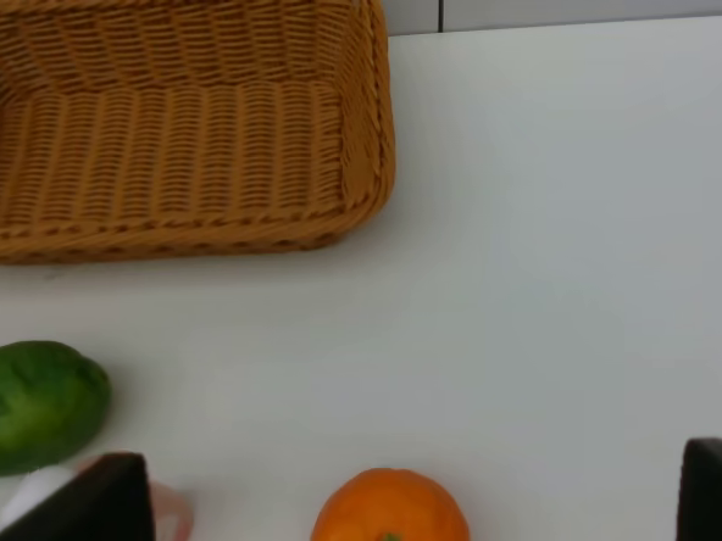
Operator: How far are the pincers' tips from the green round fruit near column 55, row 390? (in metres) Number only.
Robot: 0.293
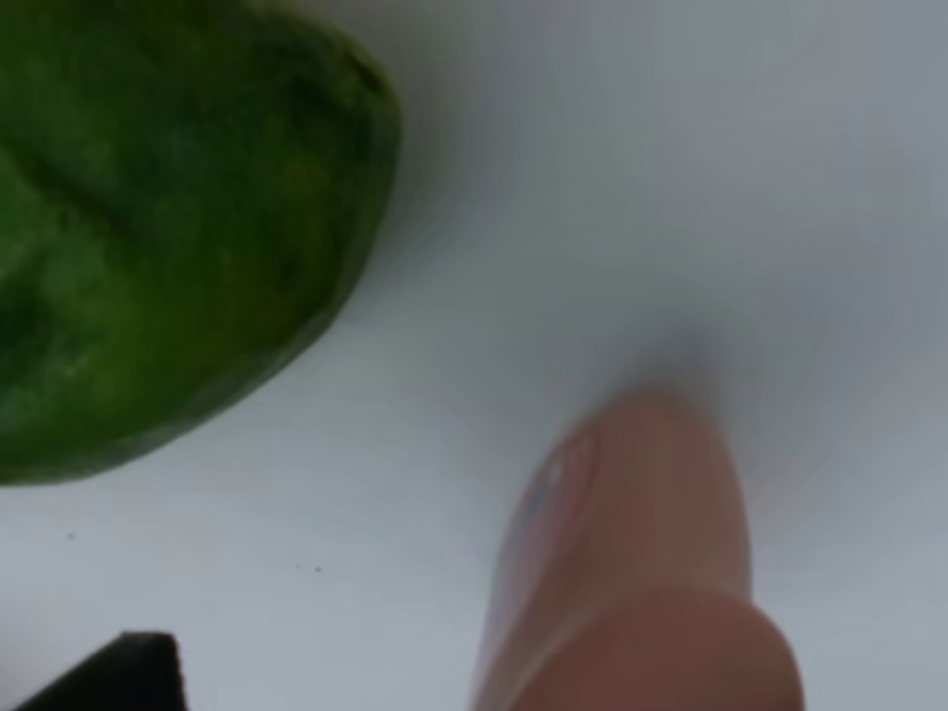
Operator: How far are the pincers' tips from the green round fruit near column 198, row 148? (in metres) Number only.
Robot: 0.075
